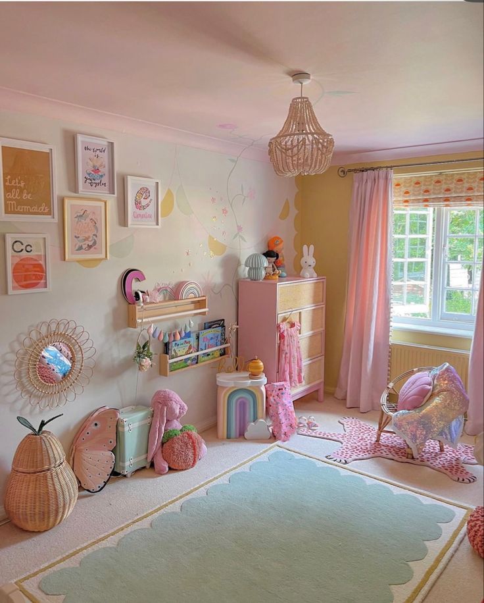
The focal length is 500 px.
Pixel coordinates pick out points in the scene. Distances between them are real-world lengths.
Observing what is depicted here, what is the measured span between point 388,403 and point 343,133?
1.96 m

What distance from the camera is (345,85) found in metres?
2.26

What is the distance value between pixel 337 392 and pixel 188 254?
196 cm

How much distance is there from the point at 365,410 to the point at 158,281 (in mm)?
2117

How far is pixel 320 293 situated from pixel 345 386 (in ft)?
2.86

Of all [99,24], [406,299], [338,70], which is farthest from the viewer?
[406,299]

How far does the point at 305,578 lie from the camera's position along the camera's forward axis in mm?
2197

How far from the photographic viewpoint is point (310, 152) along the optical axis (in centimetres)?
232

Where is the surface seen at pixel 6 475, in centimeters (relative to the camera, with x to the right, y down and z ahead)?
(-127, 94, 270)

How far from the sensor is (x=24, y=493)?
247 centimetres

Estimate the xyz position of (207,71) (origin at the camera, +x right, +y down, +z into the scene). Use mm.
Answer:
(-146, -973, 2115)

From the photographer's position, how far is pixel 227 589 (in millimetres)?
2133

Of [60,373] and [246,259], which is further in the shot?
[246,259]

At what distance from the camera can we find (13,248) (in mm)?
2617

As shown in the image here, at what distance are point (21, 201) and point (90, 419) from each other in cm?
132

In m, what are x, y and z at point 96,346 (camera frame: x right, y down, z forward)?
(-0.90, 0.28, 3.09)

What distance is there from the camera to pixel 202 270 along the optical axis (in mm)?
3758

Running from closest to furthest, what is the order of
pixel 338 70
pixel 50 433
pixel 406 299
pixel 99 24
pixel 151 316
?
1. pixel 99 24
2. pixel 338 70
3. pixel 50 433
4. pixel 151 316
5. pixel 406 299

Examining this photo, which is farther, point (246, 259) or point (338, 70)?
point (246, 259)

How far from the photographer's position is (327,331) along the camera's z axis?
471 centimetres

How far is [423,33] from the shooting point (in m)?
1.62

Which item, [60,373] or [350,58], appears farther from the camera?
[60,373]

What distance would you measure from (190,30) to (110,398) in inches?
89.3
